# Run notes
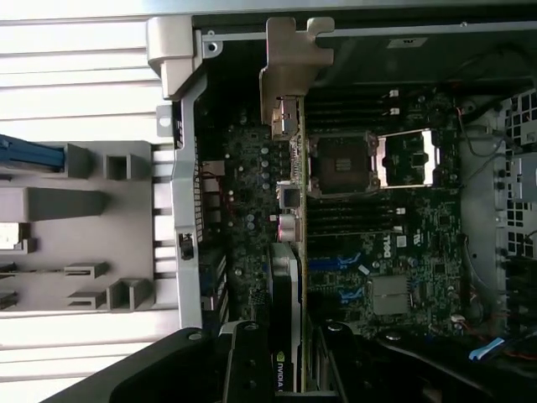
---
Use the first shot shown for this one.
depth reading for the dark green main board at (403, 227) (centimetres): 39.8
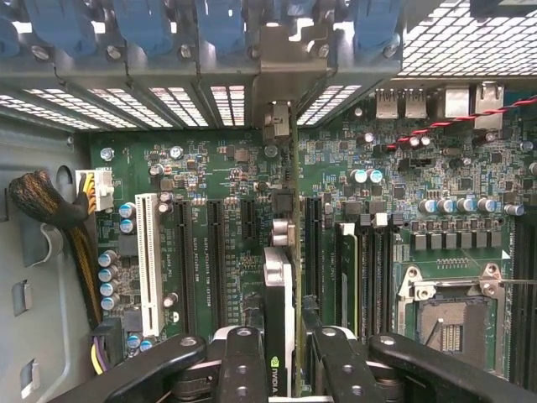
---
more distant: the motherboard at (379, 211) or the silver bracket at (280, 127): motherboard
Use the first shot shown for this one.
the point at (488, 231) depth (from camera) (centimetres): 41.5
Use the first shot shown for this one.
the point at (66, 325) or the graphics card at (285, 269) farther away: point at (66, 325)
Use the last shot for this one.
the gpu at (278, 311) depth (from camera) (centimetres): 13.2
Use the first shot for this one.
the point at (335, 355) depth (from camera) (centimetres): 9.0
